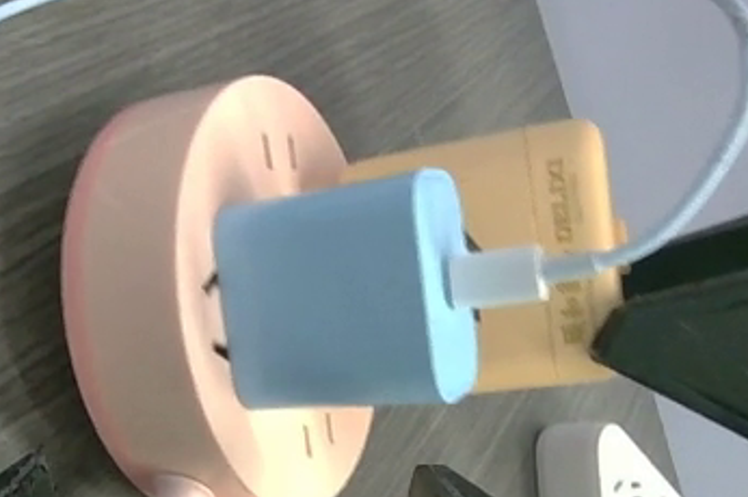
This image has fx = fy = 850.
Q1. How far forward, along the gripper's axis, is the light blue plug from the tips of the jaws? Tell me briefly.
A1. Around 22 mm forward.

Q2. Right or left: which way to slide the gripper toward the light blue plug? Tell me briefly.
A2. Right, judging by the image.

Q3. How far laterally do the gripper fingers have to travel to be aligned with the pink socket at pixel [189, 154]? Tell me briefly.
A3. 9 mm left, approximately.

Q4. How far must the end effector move forward until its tips are level with the pink socket? Tell me briefly.
A4. Approx. 51 mm.

